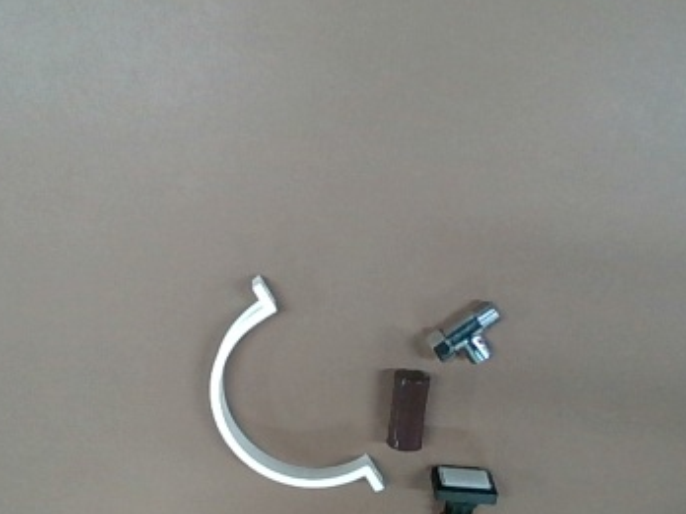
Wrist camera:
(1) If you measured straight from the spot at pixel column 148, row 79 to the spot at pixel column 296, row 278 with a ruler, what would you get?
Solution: 18.6 centimetres
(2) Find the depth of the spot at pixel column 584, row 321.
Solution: 61.6 centimetres
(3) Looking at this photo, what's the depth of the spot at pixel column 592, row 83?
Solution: 58.6 centimetres
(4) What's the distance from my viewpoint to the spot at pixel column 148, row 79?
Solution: 57.5 centimetres
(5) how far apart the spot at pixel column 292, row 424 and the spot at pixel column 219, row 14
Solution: 32.3 centimetres
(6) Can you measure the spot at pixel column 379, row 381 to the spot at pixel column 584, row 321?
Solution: 17.2 centimetres
